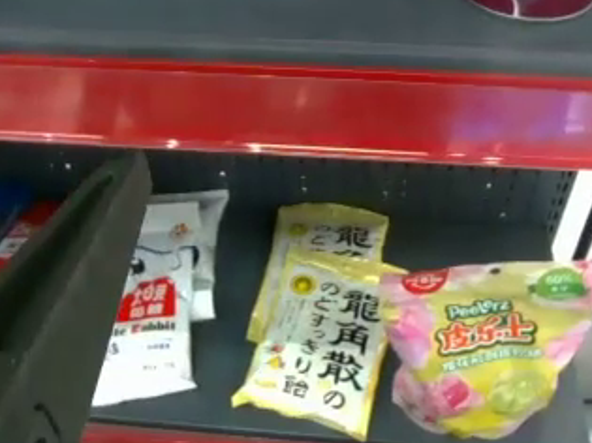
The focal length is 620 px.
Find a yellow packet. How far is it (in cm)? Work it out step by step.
Position in the image: (320, 351)
Edge pixels: (272, 325), (382, 355)
Span in pixels = √((382 - 272)² + (355 - 325)²) = 114 px
Physical span ≈ 11.7 cm
Depth = focal length · physical span / span in pixels = 620 · 11.7 / 114 = 63.6 cm
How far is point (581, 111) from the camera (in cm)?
27.0
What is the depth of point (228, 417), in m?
0.596
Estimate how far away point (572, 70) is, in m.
0.267
